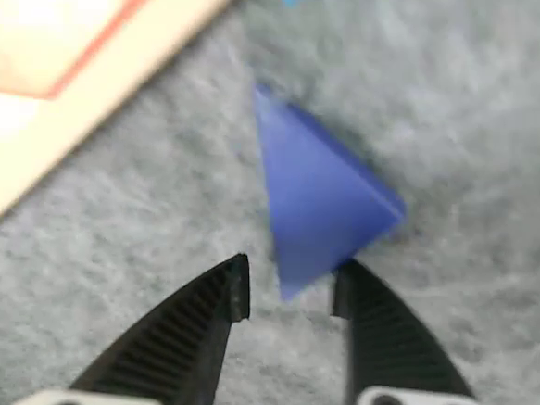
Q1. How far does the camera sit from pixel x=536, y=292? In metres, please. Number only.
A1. 0.121

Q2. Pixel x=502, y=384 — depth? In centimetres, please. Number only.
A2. 14.1

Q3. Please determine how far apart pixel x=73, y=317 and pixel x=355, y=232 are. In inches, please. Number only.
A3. 4.4

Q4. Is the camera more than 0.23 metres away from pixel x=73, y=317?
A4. No.

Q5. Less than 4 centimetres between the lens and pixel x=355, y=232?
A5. No.

